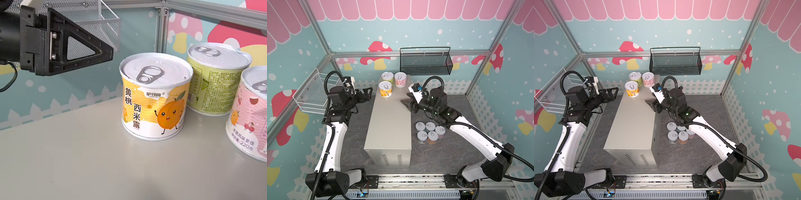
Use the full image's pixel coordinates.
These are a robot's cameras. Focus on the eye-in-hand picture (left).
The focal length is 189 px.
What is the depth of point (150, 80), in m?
0.173
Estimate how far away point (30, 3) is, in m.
0.223
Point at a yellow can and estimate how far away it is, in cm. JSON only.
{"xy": [156, 102], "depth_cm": 17.2}
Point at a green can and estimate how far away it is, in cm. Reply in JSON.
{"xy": [216, 88], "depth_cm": 21.5}
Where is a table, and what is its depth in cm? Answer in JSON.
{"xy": [29, 170], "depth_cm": 16.5}
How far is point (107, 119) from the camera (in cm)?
22.4
